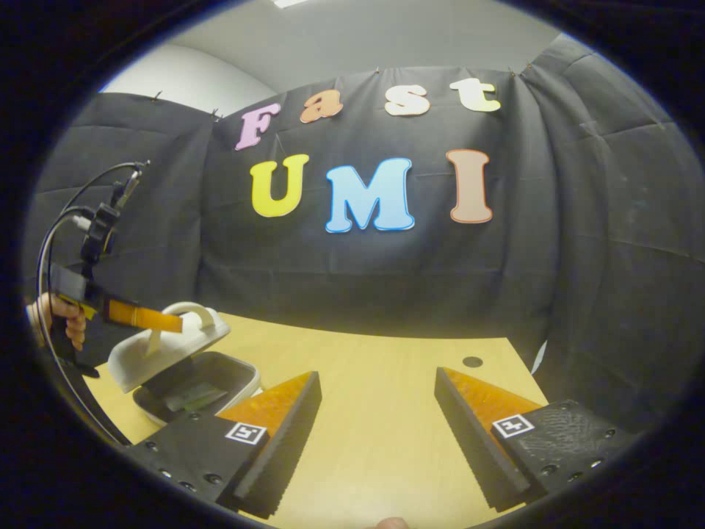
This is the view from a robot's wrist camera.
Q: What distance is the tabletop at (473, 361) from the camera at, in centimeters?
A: About 49.7 centimeters.
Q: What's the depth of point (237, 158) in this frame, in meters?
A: About 1.054 meters.
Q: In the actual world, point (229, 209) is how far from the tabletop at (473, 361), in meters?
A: About 1.253 meters.
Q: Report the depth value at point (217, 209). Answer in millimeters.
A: About 1090 millimeters.
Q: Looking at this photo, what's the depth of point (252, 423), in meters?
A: About 0.074 meters.
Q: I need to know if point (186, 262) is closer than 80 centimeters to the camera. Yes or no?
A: No.
